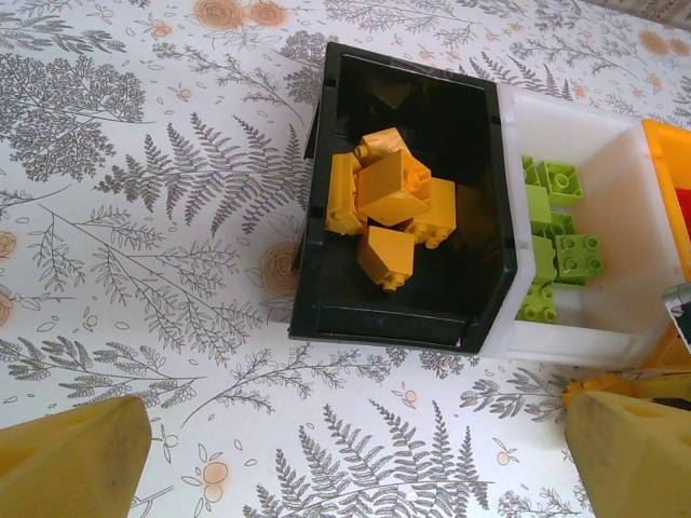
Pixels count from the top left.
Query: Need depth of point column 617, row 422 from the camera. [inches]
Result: About 3.0 in.
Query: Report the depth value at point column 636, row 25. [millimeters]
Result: About 506 mm.
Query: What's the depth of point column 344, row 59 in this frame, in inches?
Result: About 10.4 in.
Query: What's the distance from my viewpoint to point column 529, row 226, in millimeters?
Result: About 249 mm.
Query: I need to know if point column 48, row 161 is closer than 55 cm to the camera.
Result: Yes.
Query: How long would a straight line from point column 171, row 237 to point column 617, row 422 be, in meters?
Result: About 0.263 m.
